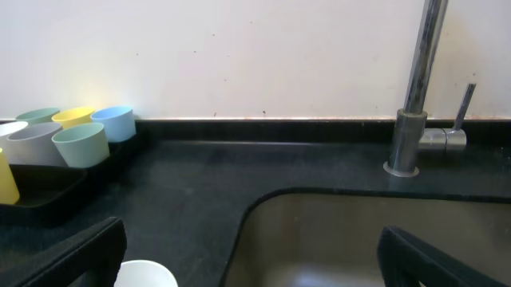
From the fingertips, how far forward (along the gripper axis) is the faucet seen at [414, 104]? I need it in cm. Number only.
26.6
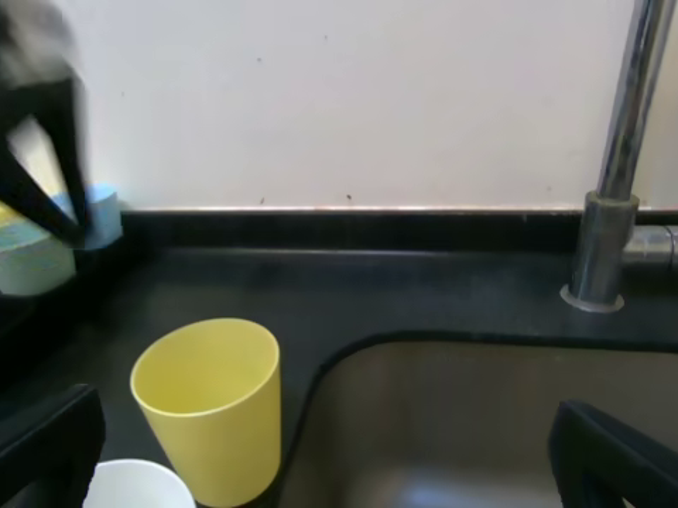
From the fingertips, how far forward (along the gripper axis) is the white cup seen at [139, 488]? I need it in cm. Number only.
4.6
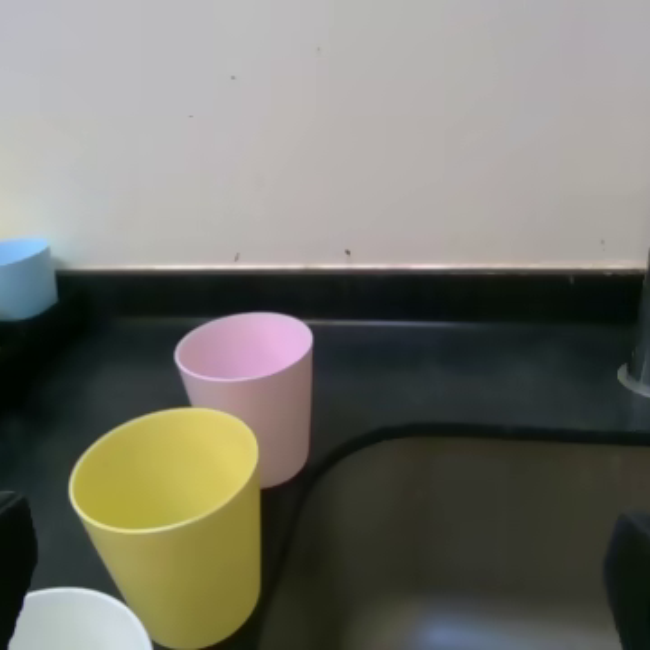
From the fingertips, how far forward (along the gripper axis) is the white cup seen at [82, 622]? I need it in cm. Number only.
4.6
